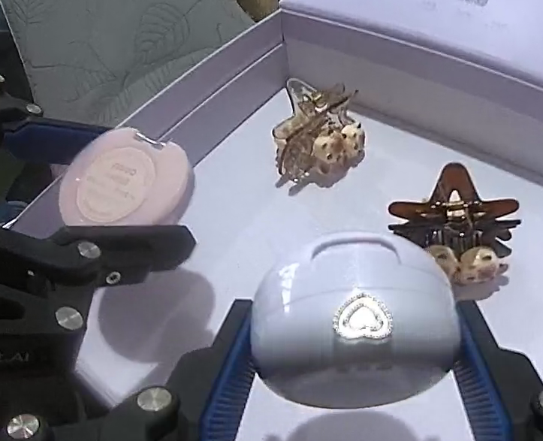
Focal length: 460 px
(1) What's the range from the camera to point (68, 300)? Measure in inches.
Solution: From the viewpoint of this photo, point (68, 300) is 4.5 in away.
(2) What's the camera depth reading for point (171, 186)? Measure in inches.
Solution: In camera coordinates, point (171, 186) has a depth of 6.5 in.
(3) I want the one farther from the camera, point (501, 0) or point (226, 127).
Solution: In this photo, of point (501, 0) and point (226, 127), the more distant one is point (226, 127).
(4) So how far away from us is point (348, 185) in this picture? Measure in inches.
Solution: Relative to the camera, point (348, 185) sits at a depth of 9.6 in.
